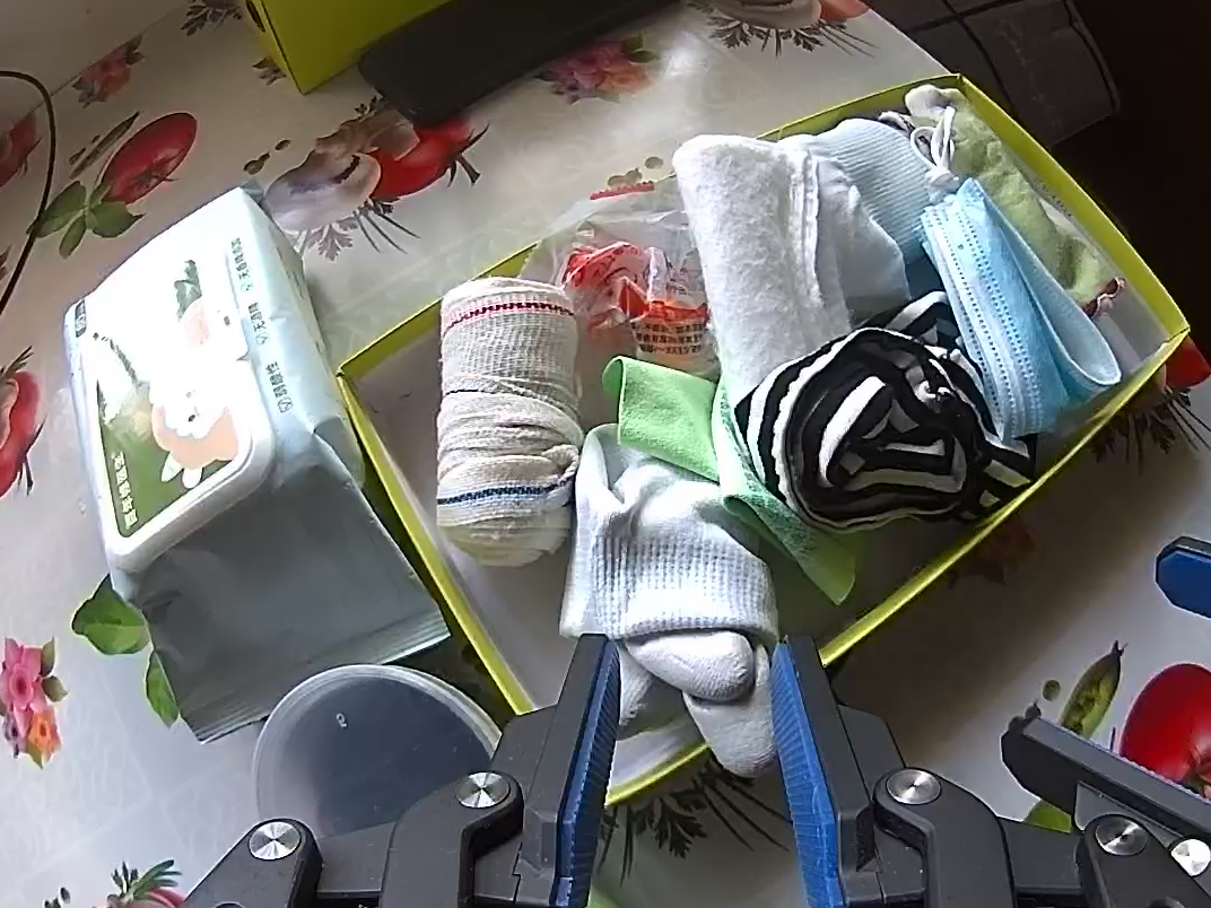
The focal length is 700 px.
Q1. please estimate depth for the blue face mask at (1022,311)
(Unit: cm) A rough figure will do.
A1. Looks like 20cm.

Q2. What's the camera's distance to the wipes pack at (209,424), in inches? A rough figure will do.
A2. Depth: 6in.

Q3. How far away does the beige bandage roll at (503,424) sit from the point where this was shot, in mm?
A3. Roughly 183mm.

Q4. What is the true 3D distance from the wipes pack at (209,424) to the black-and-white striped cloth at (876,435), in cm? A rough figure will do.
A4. 18cm

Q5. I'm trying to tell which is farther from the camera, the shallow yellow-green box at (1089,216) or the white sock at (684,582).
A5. The shallow yellow-green box, it's more distant.

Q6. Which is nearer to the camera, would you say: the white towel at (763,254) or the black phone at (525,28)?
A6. The closer one is the white towel.

